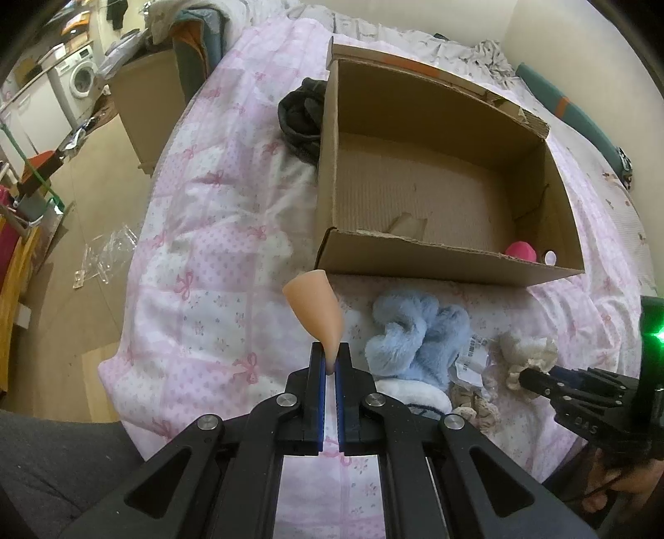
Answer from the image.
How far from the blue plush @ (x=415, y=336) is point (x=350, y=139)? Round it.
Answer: 23 centimeters
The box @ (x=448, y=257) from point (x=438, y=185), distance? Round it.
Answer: 16 centimeters
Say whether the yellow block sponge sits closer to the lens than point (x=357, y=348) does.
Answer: not in the image
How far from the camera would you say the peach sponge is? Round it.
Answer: 12 centimeters
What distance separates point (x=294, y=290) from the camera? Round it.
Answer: 12 centimeters
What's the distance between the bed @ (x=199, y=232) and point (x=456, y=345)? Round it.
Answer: 24 centimeters
